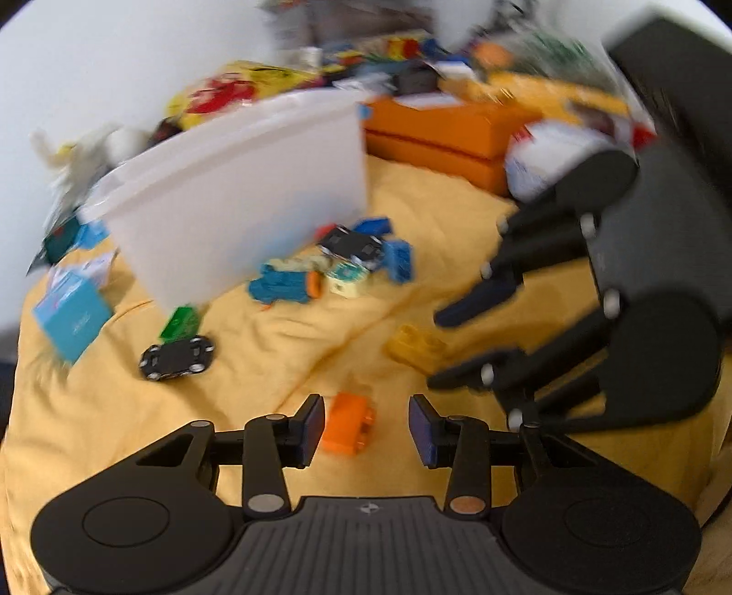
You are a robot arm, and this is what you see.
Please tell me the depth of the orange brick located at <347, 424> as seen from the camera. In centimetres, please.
~17.5 centimetres.
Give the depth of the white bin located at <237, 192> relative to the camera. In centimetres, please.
~25.0 centimetres.
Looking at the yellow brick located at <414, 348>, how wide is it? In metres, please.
~0.036 metres.
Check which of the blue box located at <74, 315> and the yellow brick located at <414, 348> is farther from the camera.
The blue box.
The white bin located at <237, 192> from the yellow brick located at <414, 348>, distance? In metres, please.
~0.187 metres.
